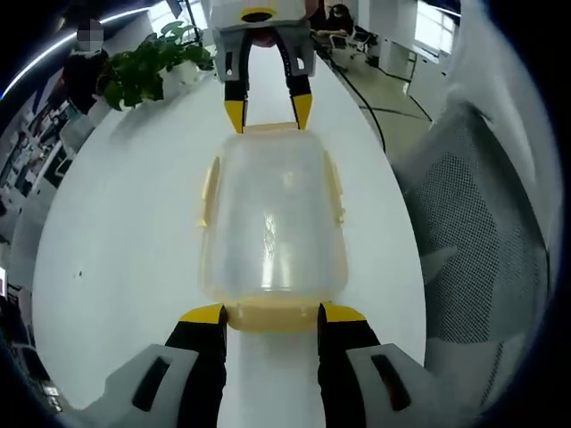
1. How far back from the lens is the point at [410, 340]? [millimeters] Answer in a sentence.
Looking through the camera, the point at [410, 340] is about 149 mm away.
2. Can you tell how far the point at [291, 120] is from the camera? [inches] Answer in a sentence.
The distance from the camera to the point at [291, 120] is 13.1 in.
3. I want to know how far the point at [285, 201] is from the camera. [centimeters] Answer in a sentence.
The z-distance from the camera to the point at [285, 201] is 20.5 cm.
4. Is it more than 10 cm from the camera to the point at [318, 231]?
yes
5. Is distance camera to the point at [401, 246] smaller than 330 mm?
yes
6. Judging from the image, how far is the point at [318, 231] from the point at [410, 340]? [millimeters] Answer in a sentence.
The actual distance between the point at [318, 231] and the point at [410, 340] is close to 182 mm.
